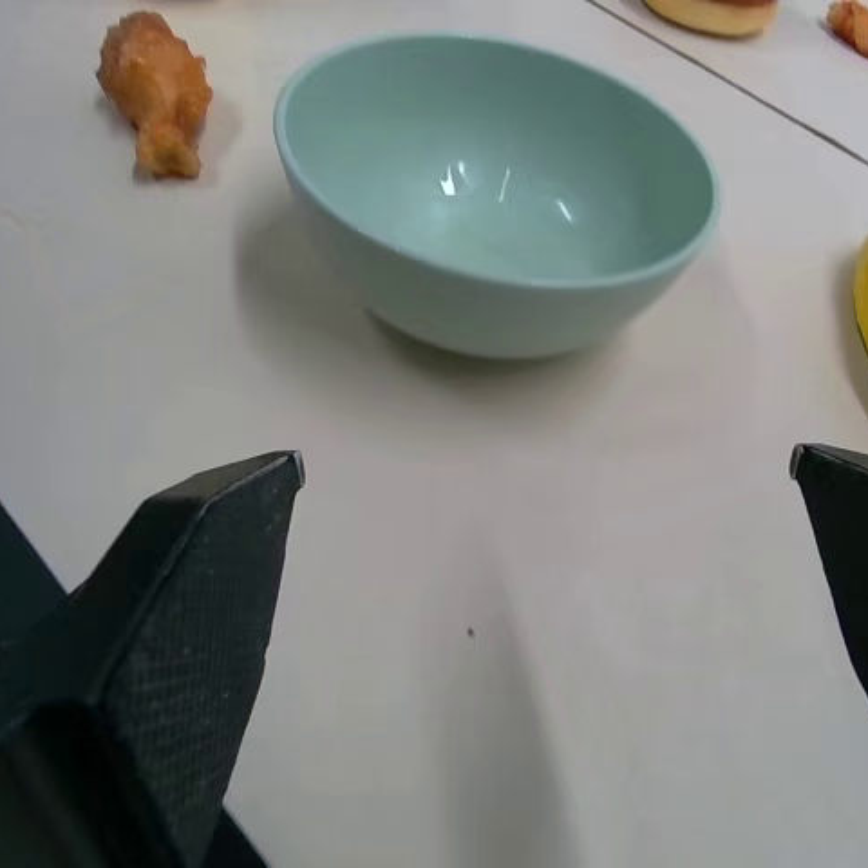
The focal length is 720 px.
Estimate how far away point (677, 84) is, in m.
0.40
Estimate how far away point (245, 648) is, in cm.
8.0
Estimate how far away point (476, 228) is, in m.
0.26
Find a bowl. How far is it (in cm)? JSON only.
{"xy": [505, 199], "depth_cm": 27.0}
